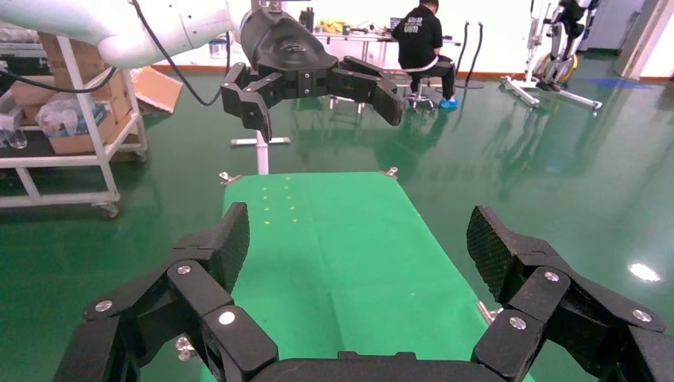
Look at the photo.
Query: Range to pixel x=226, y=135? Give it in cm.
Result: 231.1 cm
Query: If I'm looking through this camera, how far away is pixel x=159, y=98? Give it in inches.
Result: 98.3 in
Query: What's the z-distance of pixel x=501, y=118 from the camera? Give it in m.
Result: 2.907 m
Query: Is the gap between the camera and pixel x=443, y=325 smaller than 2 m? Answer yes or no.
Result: yes
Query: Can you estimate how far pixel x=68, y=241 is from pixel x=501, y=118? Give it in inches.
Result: 118.4 in
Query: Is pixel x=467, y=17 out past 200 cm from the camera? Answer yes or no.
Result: yes
